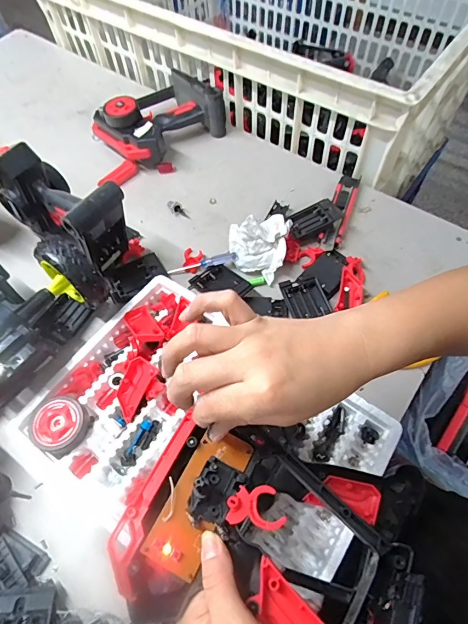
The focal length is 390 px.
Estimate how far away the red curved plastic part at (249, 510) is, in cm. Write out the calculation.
Edges: (225, 517), (286, 517)
Actual size across the line of sight ≈ 4.3 cm
Size in the image = 286 - 225 = 61 px
Distance from the camera = focal length · actual size / size in the image = 390 · 4.3 / 61 = 27.5 cm
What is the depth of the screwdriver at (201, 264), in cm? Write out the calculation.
Edges: (169, 275), (236, 255)
Actual size across the line of sight ≈ 9.9 cm
Size in the image = √((236 - 169)² + (275 - 255)²) = 70 px
Distance from the camera = focal length · actual size / size in the image = 390 · 9.9 / 70 = 55.2 cm
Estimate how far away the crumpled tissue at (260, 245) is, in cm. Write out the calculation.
Edges: (271, 216), (270, 285)
Actual size across the line of sight ≈ 9.6 cm
Size in the image = √((271 - 270)² + (285 - 216)²) = 69 px
Distance from the camera = focal length · actual size / size in the image = 390 · 9.6 / 69 = 54.3 cm
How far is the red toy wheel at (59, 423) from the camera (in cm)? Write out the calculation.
Edges: (36, 447), (80, 403)
Actual size across the line of sight ≈ 6.7 cm
Size in the image = √((80 - 36)² + (447 - 403)²) = 62 px
Distance from the camera = focal length · actual size / size in the image = 390 · 6.7 / 62 = 42.1 cm
